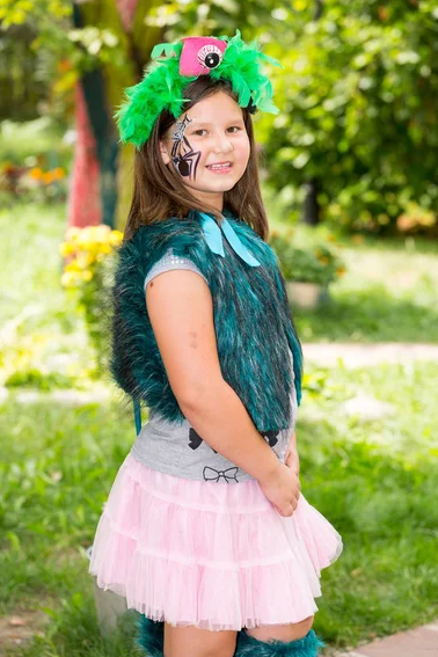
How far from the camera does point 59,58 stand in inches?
532

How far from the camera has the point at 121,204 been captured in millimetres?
8074

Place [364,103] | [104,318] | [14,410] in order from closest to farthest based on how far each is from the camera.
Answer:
[104,318]
[14,410]
[364,103]

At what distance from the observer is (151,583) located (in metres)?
2.21

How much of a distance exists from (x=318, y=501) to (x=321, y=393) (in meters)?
1.80

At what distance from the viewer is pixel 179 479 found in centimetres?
223

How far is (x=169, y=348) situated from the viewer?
211 cm

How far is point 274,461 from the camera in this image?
7.19 feet

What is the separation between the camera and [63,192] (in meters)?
14.1

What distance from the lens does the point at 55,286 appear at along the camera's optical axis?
8976 mm

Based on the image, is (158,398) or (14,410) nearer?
(158,398)

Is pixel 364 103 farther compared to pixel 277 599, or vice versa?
pixel 364 103

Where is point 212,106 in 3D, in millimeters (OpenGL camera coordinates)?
(-14, 505, -2238)

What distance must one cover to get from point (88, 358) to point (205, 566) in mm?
4565

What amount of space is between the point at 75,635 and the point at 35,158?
13.2m

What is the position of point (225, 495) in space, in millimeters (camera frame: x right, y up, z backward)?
(14, -375, -2219)

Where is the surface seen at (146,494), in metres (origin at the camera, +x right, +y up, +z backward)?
(-0.17, -0.38, -2.28)

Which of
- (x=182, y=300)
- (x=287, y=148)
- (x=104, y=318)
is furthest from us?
(x=287, y=148)

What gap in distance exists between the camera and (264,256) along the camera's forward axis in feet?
7.63

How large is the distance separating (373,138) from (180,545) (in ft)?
30.8

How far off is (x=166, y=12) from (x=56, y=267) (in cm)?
334

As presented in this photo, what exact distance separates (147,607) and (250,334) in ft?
2.14

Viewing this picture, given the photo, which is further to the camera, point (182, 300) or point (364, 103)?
point (364, 103)
